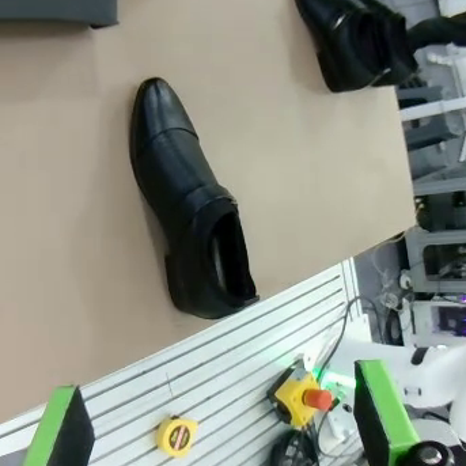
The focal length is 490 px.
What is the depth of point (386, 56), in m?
0.78
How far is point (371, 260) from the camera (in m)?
2.63
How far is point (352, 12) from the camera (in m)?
0.73
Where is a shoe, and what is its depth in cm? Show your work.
Pixel: (209, 284)
Edge pixels: (151, 78), (223, 315)
Span in pixels = sqrt((223 - 151)**2 + (315 - 78)**2) = 248 px
True span ~ 27.0 cm
Depth = focal length * true span / span in pixels = 490 * 27.0 / 248 = 53.3 cm
